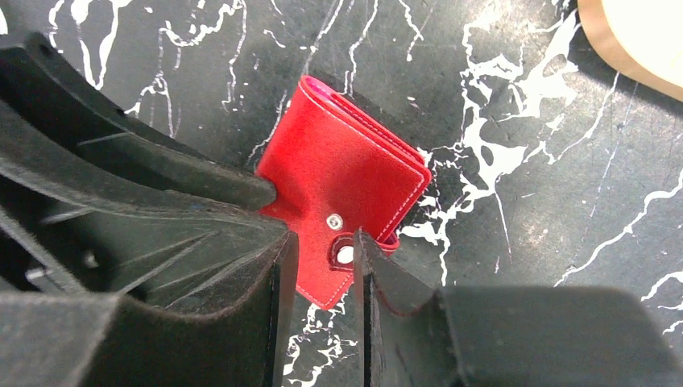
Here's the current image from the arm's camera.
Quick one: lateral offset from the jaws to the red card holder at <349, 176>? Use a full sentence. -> Laterally, the red card holder at <349, 176> lies away from the gripper tips by 1.2 centimetres to the right.
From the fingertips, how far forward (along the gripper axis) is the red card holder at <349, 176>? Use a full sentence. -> Counting only the direction the gripper points, the red card holder at <349, 176> is ahead of the jaw tips by 3.3 centimetres.
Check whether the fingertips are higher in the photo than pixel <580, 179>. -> No.
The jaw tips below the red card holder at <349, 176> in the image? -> Yes.
